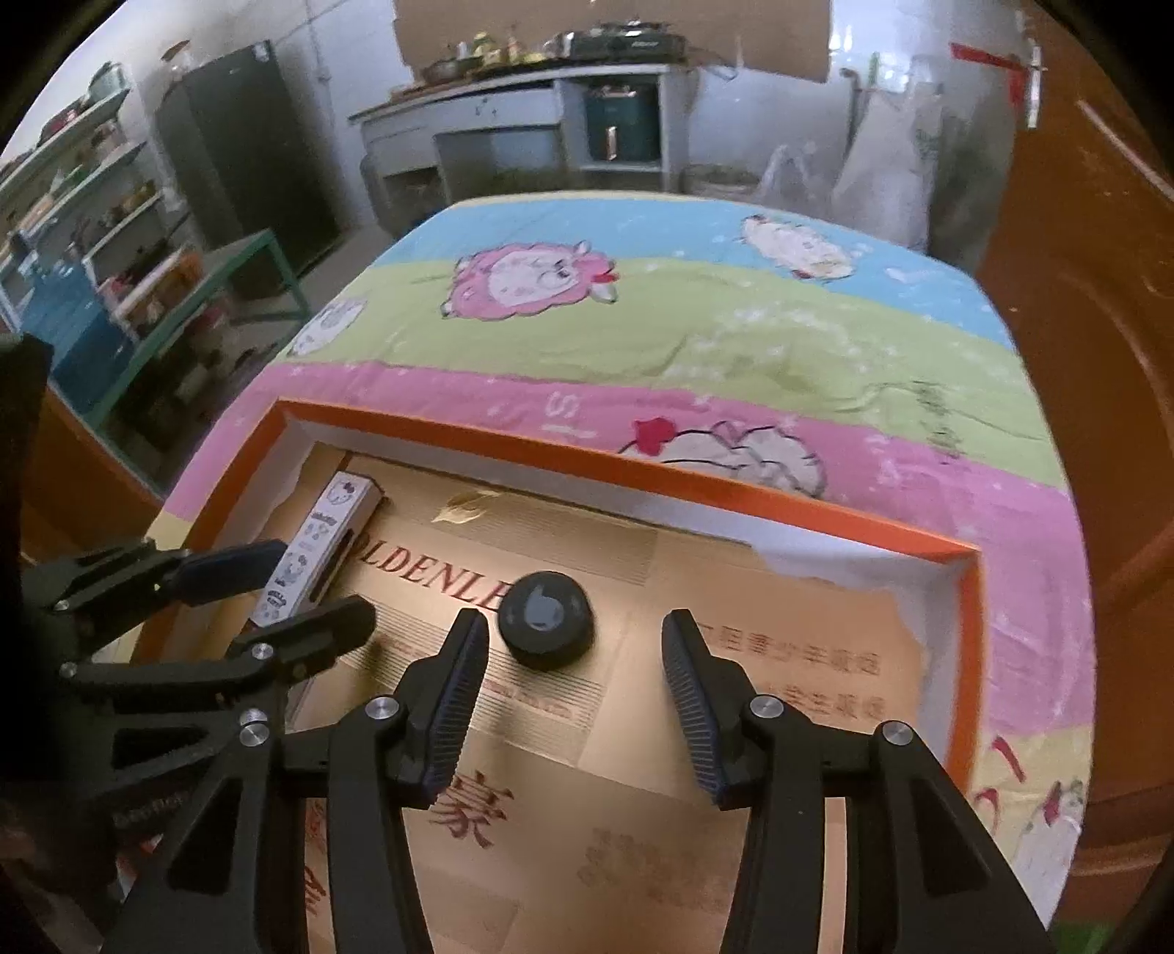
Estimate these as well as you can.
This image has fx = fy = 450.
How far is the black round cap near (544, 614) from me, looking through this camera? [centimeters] about 13.1 cm
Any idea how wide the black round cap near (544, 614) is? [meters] about 0.028 m
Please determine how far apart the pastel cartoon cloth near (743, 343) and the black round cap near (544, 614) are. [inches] about 6.6 in
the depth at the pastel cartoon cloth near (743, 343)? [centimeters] about 21.1 cm
